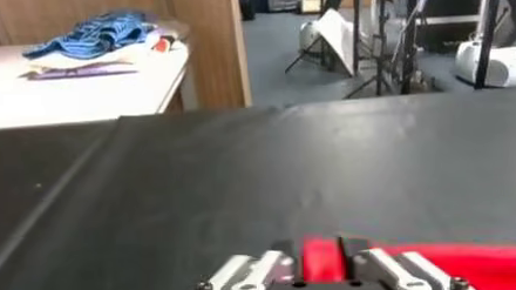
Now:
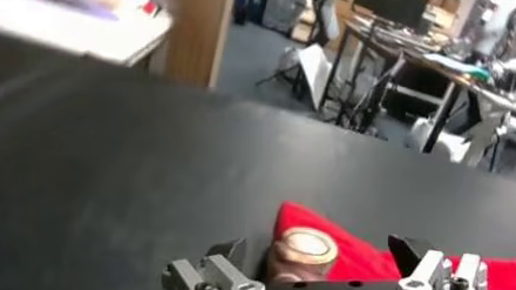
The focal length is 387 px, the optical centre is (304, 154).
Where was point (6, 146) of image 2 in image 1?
[77, 254]
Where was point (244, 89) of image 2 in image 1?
[276, 81]
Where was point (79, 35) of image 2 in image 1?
[109, 100]
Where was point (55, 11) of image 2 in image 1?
[79, 85]
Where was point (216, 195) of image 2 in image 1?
[300, 230]
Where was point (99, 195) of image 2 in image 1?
[182, 277]
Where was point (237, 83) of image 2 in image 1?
[268, 78]
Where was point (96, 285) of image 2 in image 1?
out of view
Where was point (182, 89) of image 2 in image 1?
[222, 119]
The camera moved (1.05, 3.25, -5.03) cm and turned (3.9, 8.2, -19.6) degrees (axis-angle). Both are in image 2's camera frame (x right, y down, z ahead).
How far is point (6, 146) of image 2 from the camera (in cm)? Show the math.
Same point in image 1: (77, 254)
Lens distortion: small
Corrected for the turn = (77, 254) rotated by (-3.9, -8.2, 19.6) degrees = (-37, 192)
Disparity in y = 192 - 146 = 46 px
Pixels from centre = 192 - 154 = 38 px
Depth = (focal length * move down - pixels from centre * move ahead) / disparity = (387 * 3.25 - 38 * (-5.03)) / 46 = (1257.75 - (-191.14)) / 46 = 1448.89 / 46 = 31.5 cm
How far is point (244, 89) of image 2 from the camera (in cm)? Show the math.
Same point in image 1: (276, 81)
Lens distortion: small
Corrected for the turn = (276, 81) rotated by (-3.9, -8.2, 19.6) degrees = (243, 92)
Disparity in y = 92 - 89 = 3 px, too small to triangulate
Depth: about 315.9 cm
